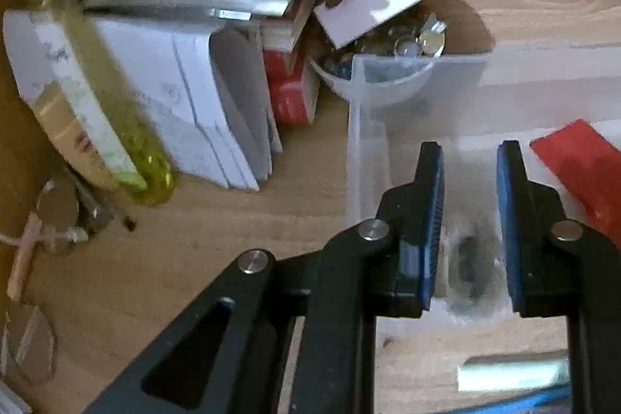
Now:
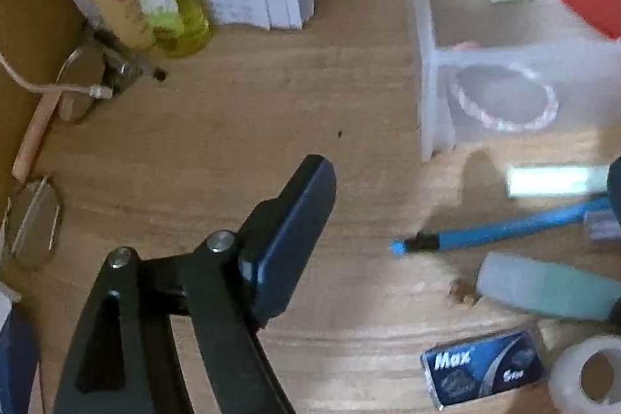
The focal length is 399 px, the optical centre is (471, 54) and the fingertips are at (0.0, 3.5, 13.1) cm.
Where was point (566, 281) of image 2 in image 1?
out of view
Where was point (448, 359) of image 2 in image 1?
out of view
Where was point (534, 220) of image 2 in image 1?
[483, 411]
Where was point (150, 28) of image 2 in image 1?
[115, 178]
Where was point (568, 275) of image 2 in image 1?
out of view
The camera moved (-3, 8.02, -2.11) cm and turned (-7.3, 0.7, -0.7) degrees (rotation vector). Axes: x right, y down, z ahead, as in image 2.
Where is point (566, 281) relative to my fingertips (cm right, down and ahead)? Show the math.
Same point in image 1: out of view, so can't triangulate
Depth ≈ 15.4 cm
Right of the camera ≈ 4.2 cm
Down from the camera ≈ 10.1 cm
Offset = (right, down, depth) − fingertips = (4.2, 10.1, 15.4) − (0.0, 3.5, 13.1) = (4.2, 6.6, 2.3) cm
Between the fingers? no
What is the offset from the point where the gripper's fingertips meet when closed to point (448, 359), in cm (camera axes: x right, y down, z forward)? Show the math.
Same point in image 1: out of view, so can't triangulate
Depth ≈ 12.9 cm
Right of the camera ≈ -1.0 cm
Down from the camera ≈ 12.6 cm
Offset = (right, down, depth) − fingertips = (-1.0, 12.6, 12.9) − (0.0, 3.5, 13.1) = (-1.0, 9.1, -0.2) cm
Between the fingers? no
